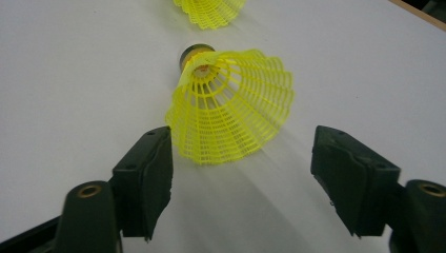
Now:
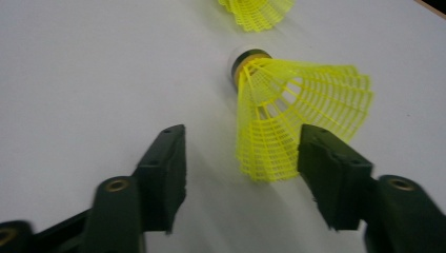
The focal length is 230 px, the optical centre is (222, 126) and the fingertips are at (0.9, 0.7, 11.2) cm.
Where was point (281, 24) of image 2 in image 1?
[238, 21]
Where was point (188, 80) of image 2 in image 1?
[143, 78]
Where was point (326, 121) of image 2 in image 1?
[265, 104]
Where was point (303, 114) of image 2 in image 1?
[247, 100]
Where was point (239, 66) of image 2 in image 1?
[184, 61]
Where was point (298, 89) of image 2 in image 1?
[239, 77]
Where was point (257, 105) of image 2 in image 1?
[205, 96]
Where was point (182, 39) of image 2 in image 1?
[138, 40]
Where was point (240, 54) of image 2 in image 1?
[185, 49]
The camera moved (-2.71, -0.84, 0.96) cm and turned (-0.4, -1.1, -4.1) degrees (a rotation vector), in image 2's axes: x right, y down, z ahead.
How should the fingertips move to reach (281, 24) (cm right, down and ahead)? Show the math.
Match in image 1: (238, 21)
Lens distortion: small
Corrected for the turn = (238, 21) rotated by (0.4, 1.1, 4.1) degrees = (250, 20)
Disparity in x = 250 - 281 = -31 px
Pixels from centre = 250 - 222 = 28 px
Depth = (focal length * move right - pixels from centre * move ahead) / disparity = (230 * (-2.71) - 28 * 0.96) / (-31) = (-623.3 - 26.88) / (-31) = -650.18 / (-31) = 21.0 cm
Right of the camera = (x - centre x) * depth / focal length = (281 - 222) * 21.0 / 230 = 5.4 cm
Down from the camera = (y - centre y) * depth / focal length = (24 - 126) * 21.0 / 230 = -9.3 cm
Offset = (right, down, depth) - fingertips = (5.4, -9.3, 21.0) - (0.9, 0.7, 11.2) = (4.5, -10.0, 9.8) cm
Would the fingertips close on that exact spot? no
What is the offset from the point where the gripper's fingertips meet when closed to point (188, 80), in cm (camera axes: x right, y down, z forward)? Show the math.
Match in image 1: (143, 78)
Lens distortion: small
Corrected for the turn = (143, 78) rotated by (0.4, 1.1, 4.1) degrees = (151, 71)
Disparity in x = 151 - 188 = -37 px
Pixels from centre = 151 - 222 = -71 px
Depth = (focal length * move right - pixels from centre * move ahead) / disparity = (230 * (-2.71) - (-71) * 0.96) / (-37) = (-623.3 - (-68.16)) / (-37) = -555.14 / (-37) = 15.0 cm
Right of the camera = (x - centre x) * depth / focal length = (188 - 222) * 15.0 / 230 = -2.2 cm
Down from the camera = (y - centre y) * depth / focal length = (80 - 126) * 15.0 / 230 = -3.0 cm
Offset = (right, down, depth) - fingertips = (-2.2, -3.0, 15.0) - (0.9, 0.7, 11.2) = (-3.1, -3.7, 3.8) cm
Would the fingertips close on that exact spot? no
